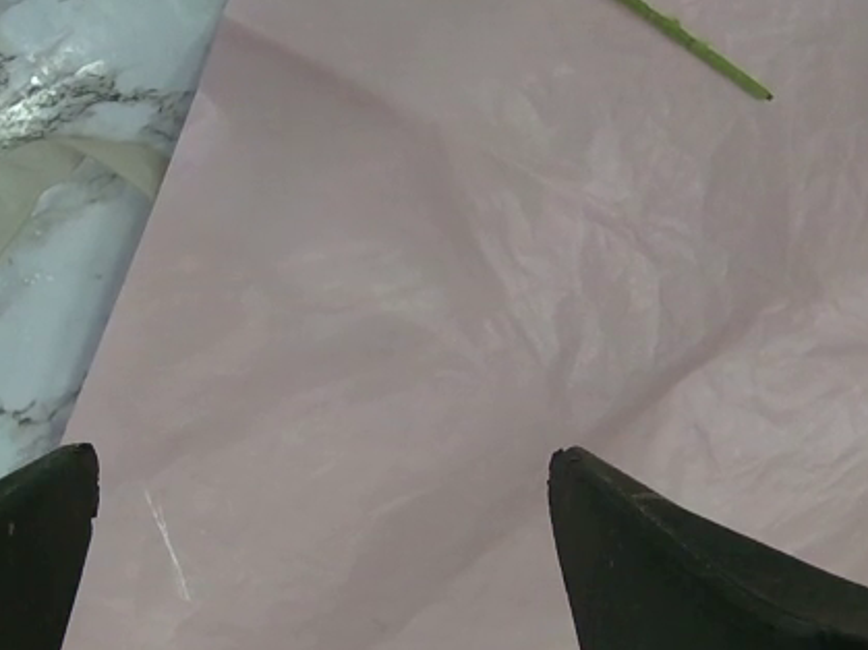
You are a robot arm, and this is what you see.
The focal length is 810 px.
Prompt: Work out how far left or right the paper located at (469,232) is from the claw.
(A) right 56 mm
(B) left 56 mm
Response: A

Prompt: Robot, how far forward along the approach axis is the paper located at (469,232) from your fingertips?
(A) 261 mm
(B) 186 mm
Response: B

